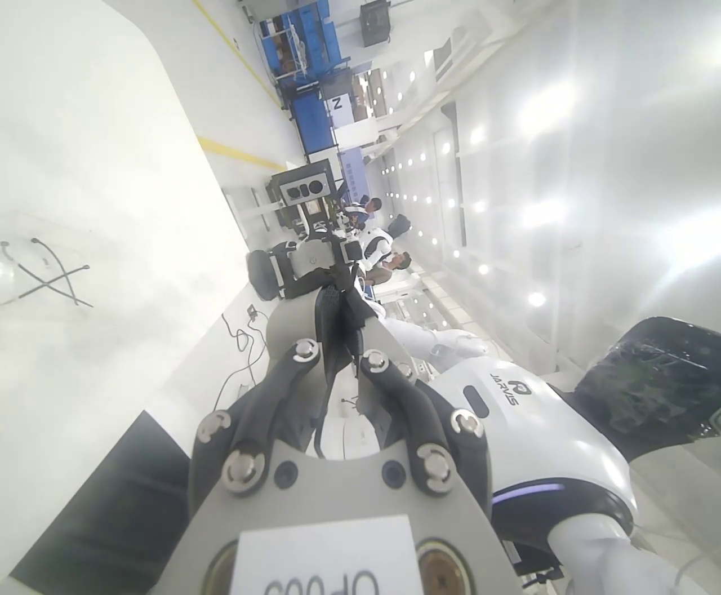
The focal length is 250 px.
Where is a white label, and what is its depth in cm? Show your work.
Position in the image: (327, 563)
Edges: (235, 554), (415, 554)
Apparent size = 415 - 235 = 180 px
Physical size ≈ 3.4 cm
Distance = focal length × physical size / apparent size = 250 × 3.4 / 180 = 4.7 cm
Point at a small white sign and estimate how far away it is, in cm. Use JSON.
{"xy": [337, 104], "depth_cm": 549.3}
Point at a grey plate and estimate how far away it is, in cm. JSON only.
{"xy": [339, 478], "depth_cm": 5.8}
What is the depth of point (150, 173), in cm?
47.2
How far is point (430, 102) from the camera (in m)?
5.421
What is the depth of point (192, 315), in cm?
48.6
